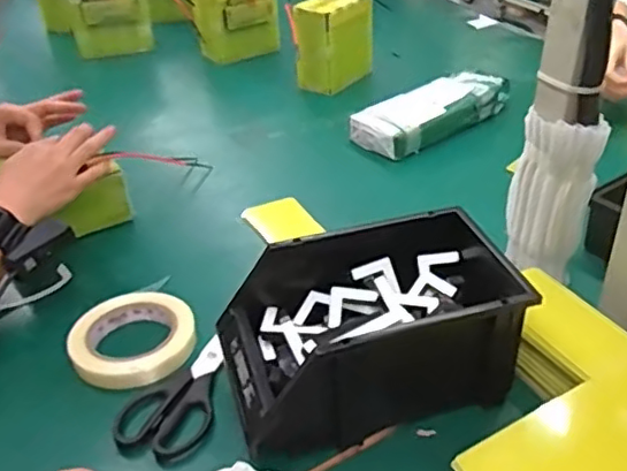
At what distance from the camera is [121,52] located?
56.29 inches

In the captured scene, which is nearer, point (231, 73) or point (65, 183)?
point (65, 183)

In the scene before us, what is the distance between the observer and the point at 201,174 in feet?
3.313

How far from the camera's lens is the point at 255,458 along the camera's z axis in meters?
0.540

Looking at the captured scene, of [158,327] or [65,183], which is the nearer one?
[158,327]

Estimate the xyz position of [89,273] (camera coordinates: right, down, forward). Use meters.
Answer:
(-0.255, 0.043, 0.805)

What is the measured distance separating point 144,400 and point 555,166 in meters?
0.443

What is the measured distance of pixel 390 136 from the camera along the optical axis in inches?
38.57

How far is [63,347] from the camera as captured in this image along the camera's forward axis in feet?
2.221

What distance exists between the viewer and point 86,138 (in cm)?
80.9

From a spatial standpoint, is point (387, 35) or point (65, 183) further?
point (387, 35)

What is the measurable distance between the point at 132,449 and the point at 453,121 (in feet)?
2.246

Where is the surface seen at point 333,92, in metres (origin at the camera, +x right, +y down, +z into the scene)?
(0.037, -0.259, 1.229)

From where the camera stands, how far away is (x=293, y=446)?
0.567 m

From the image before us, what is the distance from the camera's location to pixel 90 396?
2.063 ft

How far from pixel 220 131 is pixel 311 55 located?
0.204 m

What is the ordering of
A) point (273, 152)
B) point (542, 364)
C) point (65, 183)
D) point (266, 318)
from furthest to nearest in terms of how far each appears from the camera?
point (273, 152) > point (65, 183) > point (266, 318) > point (542, 364)

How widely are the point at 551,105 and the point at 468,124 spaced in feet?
1.443

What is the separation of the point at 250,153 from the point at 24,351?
0.477 m

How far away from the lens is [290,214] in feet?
2.850

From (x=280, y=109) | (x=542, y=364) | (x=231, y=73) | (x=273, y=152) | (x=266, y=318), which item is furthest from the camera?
(x=231, y=73)

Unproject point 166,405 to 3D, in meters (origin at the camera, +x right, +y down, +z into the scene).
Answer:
(-0.129, 0.151, 0.615)

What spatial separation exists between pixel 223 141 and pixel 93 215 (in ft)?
1.029
